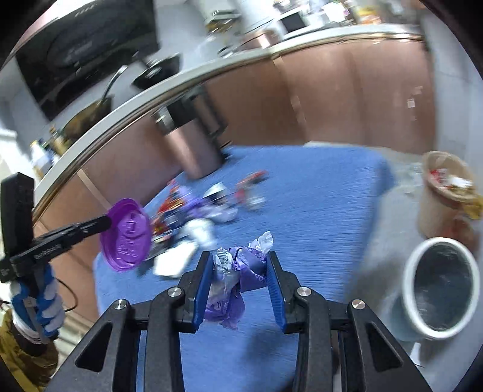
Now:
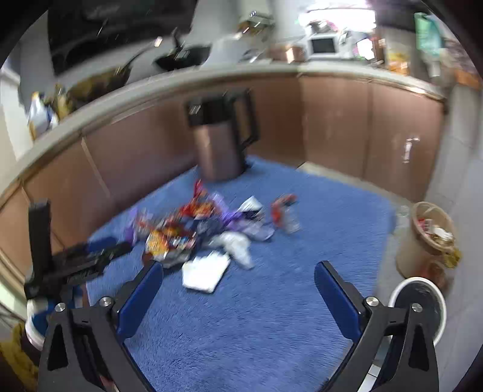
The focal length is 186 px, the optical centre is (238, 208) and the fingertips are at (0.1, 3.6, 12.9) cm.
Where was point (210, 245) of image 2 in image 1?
[181, 235]
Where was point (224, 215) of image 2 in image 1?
[188, 204]
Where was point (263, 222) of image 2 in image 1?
[229, 204]
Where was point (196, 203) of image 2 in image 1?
[172, 200]
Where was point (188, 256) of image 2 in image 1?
[166, 248]
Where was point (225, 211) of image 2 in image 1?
[190, 201]
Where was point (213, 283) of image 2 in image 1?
[179, 268]
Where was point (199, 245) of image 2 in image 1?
[173, 237]
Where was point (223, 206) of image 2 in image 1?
[190, 197]
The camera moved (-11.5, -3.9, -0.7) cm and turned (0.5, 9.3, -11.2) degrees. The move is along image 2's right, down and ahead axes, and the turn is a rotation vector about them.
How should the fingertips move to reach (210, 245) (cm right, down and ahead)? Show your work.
Match in image 1: (181, 235)
Lens distortion: small
Corrected for the turn = (181, 235) rotated by (-0.5, -9.3, 11.2) degrees = (141, 223)
Parallax in x = 141 - 210 = -69 px
Pixels from centre = 141 - 238 = -97 px
Depth = (focal length × move right - pixels from centre × move ahead) / parallax = (186 × (-11.5) - (-97) × (-0.7)) / (-69) = (-2139 - 67.9) / (-69) = -2206.9 / (-69) = 32.0 cm
Right of the camera ≈ -4.9 cm
Down from the camera ≈ 6.5 cm
From the fingertips = (right, down, depth) - fingertips = (-4.9, 6.5, 32.0) - (0.1, 3.6, 12.9) = (-5.0, 2.9, 19.1) cm
Between the fingers? no
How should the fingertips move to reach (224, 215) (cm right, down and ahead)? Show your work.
Match in image 1: (188, 204)
Lens distortion: small
Corrected for the turn = (188, 204) rotated by (-0.5, -9.3, 11.2) degrees = (156, 192)
Parallax in x = 156 - 224 = -68 px
Pixels from centre = 156 - 238 = -82 px
Depth = (focal length × move right - pixels from centre × move ahead) / parallax = (186 × (-11.5) - (-82) × (-0.7)) / (-68) = (-2139 - 57.4) / (-68) = -2196.4 / (-68) = 32.3 cm
Right of the camera = (x - centre x) × depth / focal length = (224 - 238) × 32.3 / 186 = -2.4 cm
Down from the camera = (y - centre y) × depth / focal length = (215 - 208) × 32.3 / 186 = 1.2 cm
From the fingertips = (right, down, depth) - fingertips = (-2.4, 1.2, 32.3) - (0.1, 3.6, 12.9) = (-2.5, -2.4, 19.4) cm
Between the fingers? no
